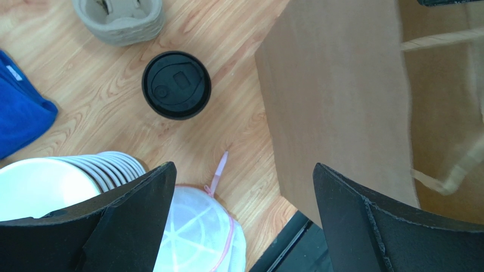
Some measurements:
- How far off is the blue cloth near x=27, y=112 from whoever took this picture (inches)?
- About 13.5 inches
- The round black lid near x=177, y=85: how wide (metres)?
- About 0.089 metres
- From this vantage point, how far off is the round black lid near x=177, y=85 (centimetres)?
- About 31.0 centimetres
